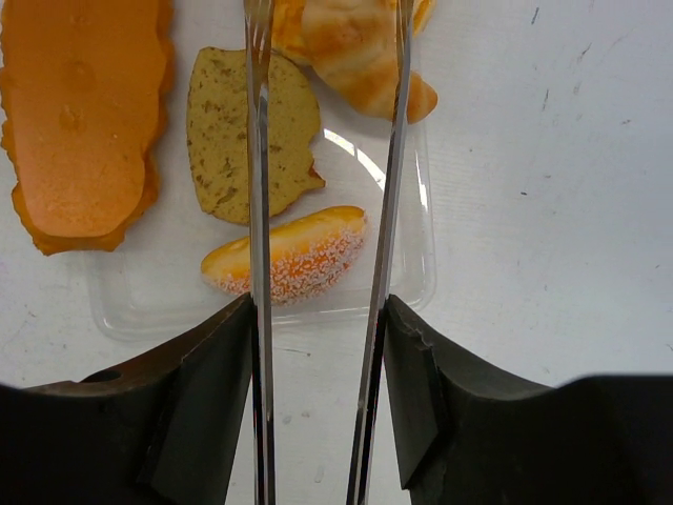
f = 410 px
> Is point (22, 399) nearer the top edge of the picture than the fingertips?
no
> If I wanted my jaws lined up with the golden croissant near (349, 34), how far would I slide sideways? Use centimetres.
right 1.2 centimeters
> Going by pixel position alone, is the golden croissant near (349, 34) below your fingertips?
no
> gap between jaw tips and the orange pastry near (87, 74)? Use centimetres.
21.2 centimeters
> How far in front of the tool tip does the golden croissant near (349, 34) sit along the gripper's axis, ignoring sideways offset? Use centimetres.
14.4 centimeters
